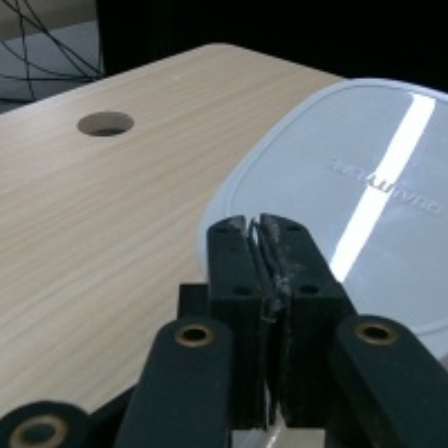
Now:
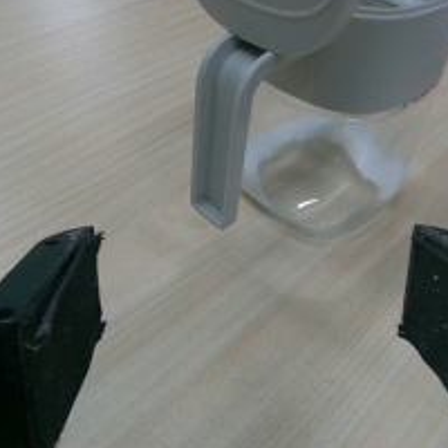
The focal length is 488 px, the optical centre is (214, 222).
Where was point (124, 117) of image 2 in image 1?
[83, 326]
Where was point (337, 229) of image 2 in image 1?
out of view
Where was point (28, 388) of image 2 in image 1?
on the gripper
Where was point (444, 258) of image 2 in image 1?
on the gripper
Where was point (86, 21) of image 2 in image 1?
[43, 180]
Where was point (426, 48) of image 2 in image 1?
out of view
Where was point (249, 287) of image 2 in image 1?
out of view
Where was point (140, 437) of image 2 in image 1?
out of view
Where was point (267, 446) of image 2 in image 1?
out of view
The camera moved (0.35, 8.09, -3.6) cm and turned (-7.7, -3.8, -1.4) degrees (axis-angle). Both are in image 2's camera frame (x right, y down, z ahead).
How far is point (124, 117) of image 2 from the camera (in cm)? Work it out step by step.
Same point in image 1: (83, 326)
Lens distortion: small
Without the rotation = (83, 326) rotated by (7.7, 3.8, 1.4) degrees = (118, 255)
Parallax in y = 255 - 117 = 138 px
Pixels from centre = 255 - 222 = 33 px
Depth = (focal length · move down - pixels from centre · move ahead) / parallax = (488 · 8.09 - 33 · (-3.6)) / 138 = (3947.92 - (-118.8)) / 138 = 4066.72 / 138 = 29.5 cm
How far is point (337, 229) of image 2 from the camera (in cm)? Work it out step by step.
Same point in image 1: out of view, so can't triangulate
Depth by eye ≈ 22.3 cm
